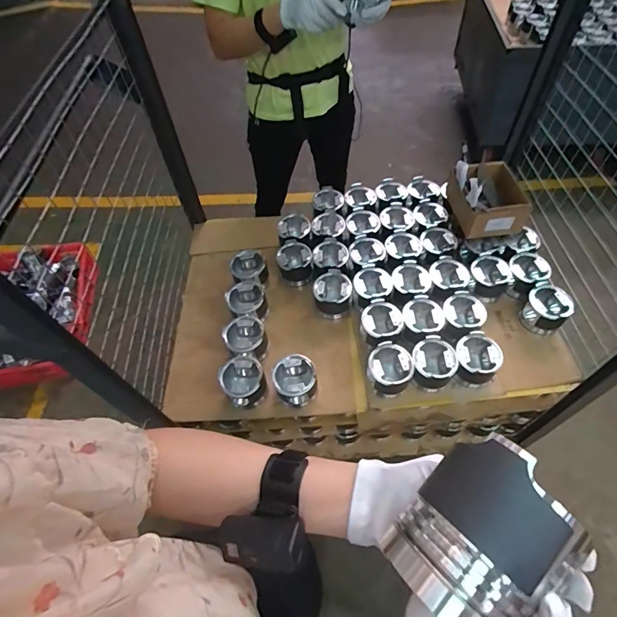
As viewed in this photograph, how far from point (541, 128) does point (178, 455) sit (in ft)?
3.84

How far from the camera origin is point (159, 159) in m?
1.03

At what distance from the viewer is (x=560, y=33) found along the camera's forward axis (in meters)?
0.89

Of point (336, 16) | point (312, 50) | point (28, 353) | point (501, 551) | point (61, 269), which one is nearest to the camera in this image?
point (501, 551)

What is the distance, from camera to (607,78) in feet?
2.59

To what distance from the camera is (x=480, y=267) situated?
1042 millimetres

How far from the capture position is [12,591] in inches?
6.93

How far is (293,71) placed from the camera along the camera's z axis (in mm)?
1054

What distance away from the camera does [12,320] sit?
0.52m

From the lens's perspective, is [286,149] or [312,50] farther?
[286,149]

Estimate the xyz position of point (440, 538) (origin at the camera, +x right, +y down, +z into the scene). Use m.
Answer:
(0.088, 0.152, 0.267)

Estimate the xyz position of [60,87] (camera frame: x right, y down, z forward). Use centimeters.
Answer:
(-46.4, -41.4, 73.1)

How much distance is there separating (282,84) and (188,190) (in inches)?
17.87

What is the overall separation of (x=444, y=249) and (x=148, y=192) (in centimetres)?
79.7

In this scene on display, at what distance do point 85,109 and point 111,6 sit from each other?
0.743 ft

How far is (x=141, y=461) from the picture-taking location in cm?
32.7

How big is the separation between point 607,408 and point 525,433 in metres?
0.61

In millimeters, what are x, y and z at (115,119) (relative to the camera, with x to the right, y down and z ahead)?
(-409, -401, 829)

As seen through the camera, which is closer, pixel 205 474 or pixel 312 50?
pixel 205 474

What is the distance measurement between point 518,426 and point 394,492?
102.7 cm

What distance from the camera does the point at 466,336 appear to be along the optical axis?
90.5 cm

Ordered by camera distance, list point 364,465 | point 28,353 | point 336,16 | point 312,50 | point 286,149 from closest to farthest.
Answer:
1. point 364,465
2. point 28,353
3. point 336,16
4. point 312,50
5. point 286,149
